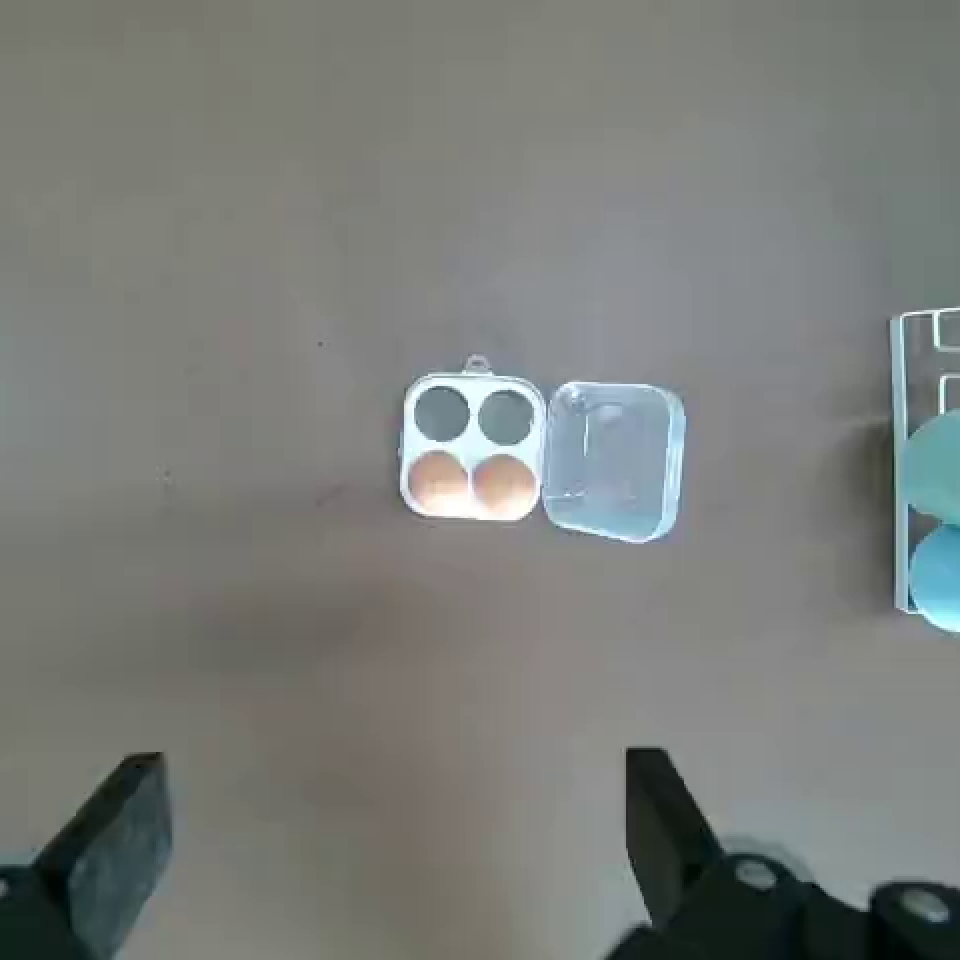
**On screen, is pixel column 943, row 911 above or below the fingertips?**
below

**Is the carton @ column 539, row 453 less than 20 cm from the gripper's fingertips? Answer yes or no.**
no

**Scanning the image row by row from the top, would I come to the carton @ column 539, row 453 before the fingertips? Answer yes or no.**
yes

